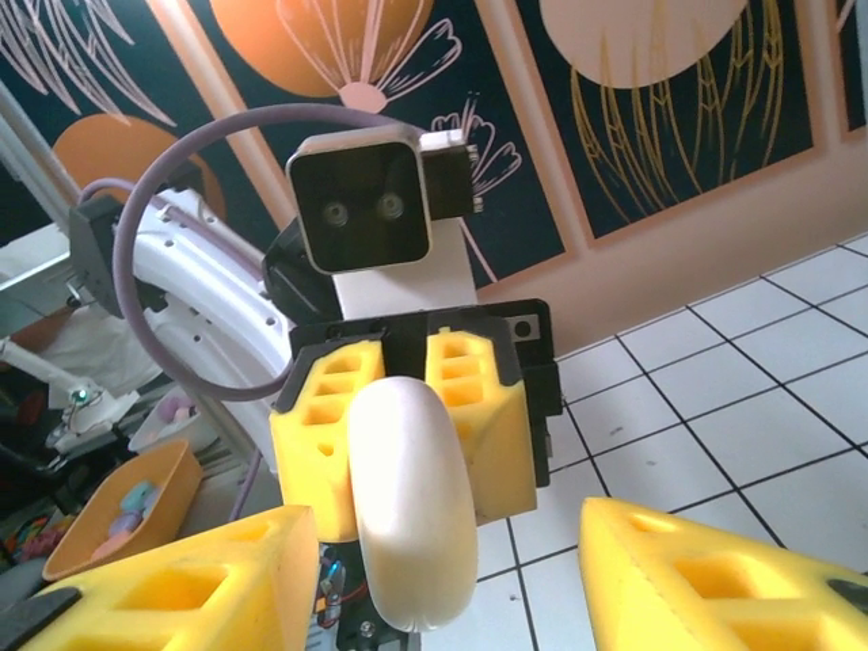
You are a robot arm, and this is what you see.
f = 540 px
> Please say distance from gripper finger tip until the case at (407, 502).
0.3 inches.
